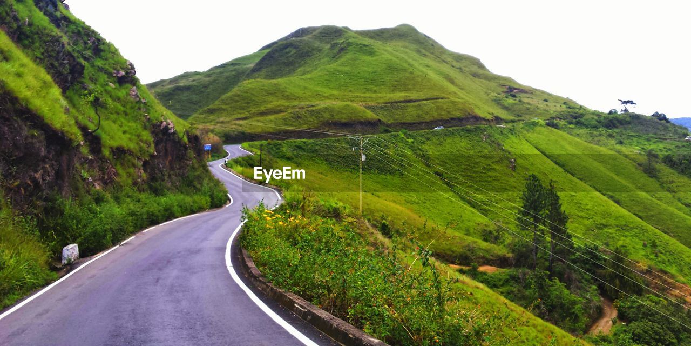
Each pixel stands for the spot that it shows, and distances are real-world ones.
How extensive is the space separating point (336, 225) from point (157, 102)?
759 inches

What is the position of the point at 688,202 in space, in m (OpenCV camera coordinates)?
(65.59, 5.62, 78.06)

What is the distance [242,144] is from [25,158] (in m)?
65.1

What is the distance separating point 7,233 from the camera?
911 centimetres

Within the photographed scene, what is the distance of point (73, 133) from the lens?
14172 millimetres

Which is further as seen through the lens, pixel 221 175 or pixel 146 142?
pixel 221 175

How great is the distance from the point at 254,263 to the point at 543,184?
71.5 m

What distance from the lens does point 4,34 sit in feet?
50.6

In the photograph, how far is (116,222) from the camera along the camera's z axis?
13.7 meters

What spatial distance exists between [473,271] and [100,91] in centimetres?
3344

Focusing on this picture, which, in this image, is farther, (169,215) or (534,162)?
(534,162)

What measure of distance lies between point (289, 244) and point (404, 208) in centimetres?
4035

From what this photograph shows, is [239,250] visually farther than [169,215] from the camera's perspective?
No

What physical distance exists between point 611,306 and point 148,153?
44088mm

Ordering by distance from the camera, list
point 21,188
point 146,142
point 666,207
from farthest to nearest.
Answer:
point 666,207
point 146,142
point 21,188

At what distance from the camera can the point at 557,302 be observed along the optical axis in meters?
36.2

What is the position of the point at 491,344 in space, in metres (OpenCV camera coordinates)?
(1.84, 2.16, 5.14)

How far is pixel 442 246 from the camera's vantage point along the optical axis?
40500 millimetres

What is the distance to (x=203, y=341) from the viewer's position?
5.33 meters

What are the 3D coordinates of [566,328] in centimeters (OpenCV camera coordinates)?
(1748, 1231, 3238)

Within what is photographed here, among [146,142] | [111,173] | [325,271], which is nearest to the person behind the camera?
[325,271]

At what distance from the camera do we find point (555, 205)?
47.3 meters

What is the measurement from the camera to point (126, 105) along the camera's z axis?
22797 millimetres
